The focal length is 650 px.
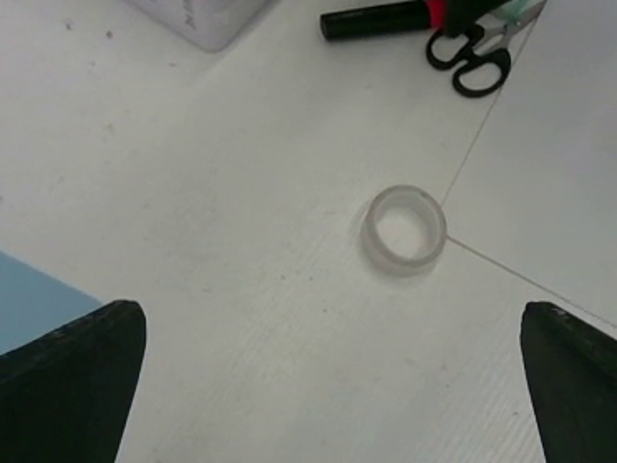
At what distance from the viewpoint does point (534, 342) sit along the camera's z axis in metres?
0.137

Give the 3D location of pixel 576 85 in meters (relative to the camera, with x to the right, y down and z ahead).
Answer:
(0.189, -0.103, 0.446)

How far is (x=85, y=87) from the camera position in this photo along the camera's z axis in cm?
42.0

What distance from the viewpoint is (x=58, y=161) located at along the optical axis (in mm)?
399

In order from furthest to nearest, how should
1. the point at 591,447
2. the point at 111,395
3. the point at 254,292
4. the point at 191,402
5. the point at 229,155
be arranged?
the point at 229,155 > the point at 254,292 > the point at 191,402 > the point at 111,395 > the point at 591,447

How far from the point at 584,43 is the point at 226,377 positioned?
1.126 feet

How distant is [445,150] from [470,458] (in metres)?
0.192

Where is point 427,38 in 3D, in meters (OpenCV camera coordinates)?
(0.083, -0.135, 0.452)

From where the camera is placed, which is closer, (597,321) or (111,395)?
(111,395)

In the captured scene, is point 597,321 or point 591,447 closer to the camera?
point 591,447

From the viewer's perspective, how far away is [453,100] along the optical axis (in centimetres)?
43.4

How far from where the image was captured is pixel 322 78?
17.09 inches

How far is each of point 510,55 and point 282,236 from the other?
20.9 centimetres

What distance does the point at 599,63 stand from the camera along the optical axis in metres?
0.454

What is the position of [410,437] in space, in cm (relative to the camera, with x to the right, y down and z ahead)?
(5.6, 11.2, 34.9)

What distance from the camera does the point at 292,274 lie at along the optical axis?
0.380 metres

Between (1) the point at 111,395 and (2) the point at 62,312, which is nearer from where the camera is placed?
(1) the point at 111,395

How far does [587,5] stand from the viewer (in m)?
0.474

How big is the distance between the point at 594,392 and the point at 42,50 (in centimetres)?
41.7

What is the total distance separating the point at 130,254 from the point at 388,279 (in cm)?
15.0

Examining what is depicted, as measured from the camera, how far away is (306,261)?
384mm

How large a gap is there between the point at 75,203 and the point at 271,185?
0.376 feet

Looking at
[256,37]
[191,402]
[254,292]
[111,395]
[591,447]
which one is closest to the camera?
[591,447]
